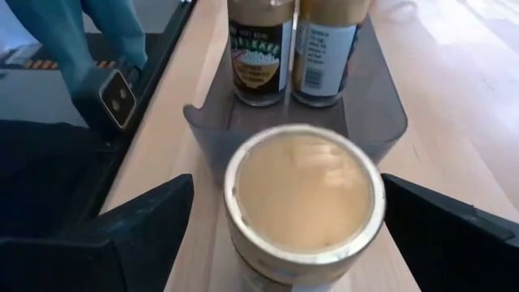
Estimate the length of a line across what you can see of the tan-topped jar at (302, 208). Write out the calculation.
True size ≈ 5.3 cm
Opposite edges: (226, 208), (384, 208)
Apparent size = 384 − 226 = 158 px
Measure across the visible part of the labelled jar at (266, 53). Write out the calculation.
True size ≈ 5.4 cm
Opposite edges: (230, 53), (289, 53)
Apparent size = 289 − 230 = 59 px
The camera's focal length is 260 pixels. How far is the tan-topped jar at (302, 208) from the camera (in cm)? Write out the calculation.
Distance = focal length × true size / apparent size = 260 × 5.3 / 158 = 8.7 cm
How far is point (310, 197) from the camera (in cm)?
9.3
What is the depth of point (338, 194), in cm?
9.3
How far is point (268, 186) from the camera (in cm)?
9.6
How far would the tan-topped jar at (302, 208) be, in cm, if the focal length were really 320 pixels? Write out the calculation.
Distance = focal length × true size / apparent size = 320 × 5.3 / 158 = 10.7 cm
